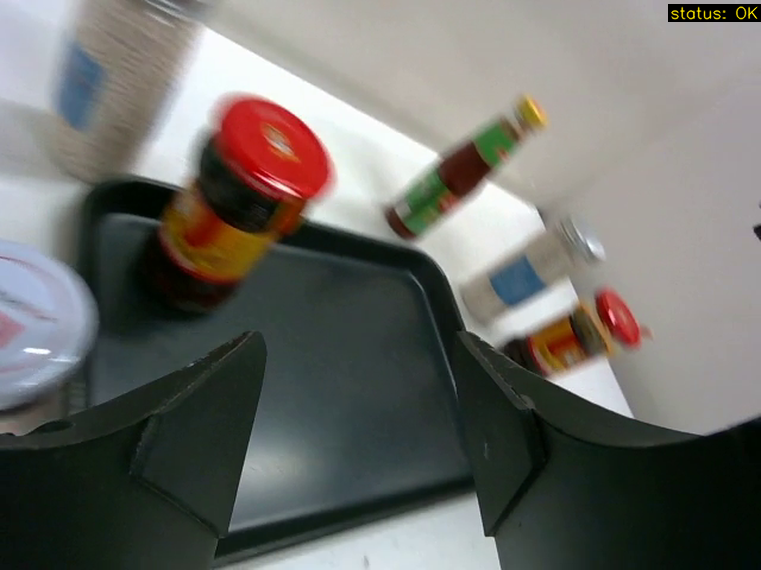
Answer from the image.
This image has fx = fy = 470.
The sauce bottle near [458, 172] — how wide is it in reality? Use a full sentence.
For the sauce bottle near [458, 172], the width is 4.7 cm.

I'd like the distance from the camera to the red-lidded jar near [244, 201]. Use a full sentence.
The z-distance from the camera to the red-lidded jar near [244, 201] is 22.2 cm.

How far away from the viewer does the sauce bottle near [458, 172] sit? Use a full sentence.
Seen from the camera, the sauce bottle near [458, 172] lies at a depth of 46.2 cm.

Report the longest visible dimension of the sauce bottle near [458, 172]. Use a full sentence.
A ruler laid along the sauce bottle near [458, 172] would read about 19.0 cm.

